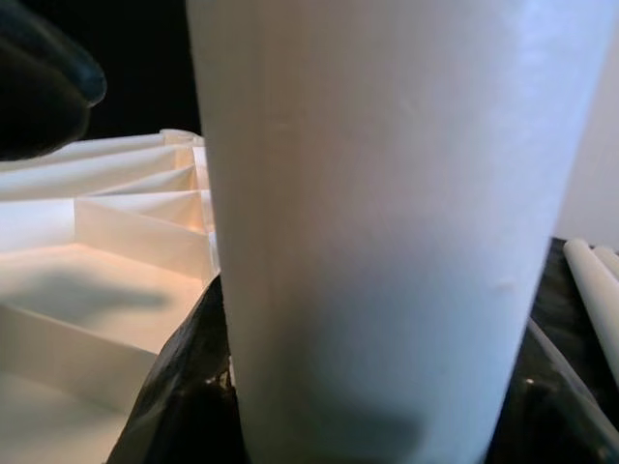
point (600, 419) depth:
6 cm.
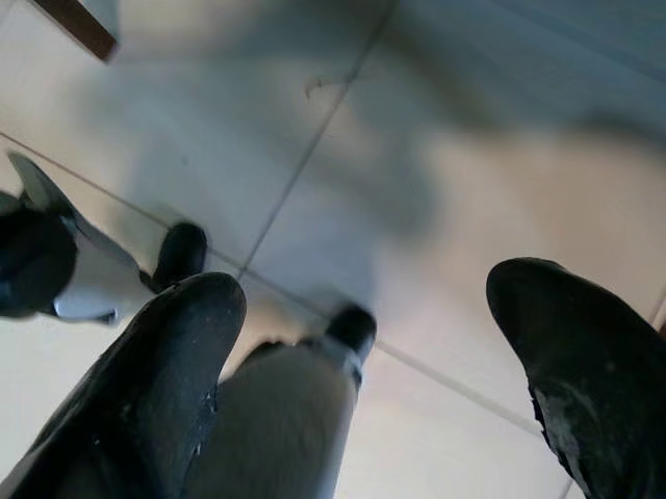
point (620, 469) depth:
6 cm.
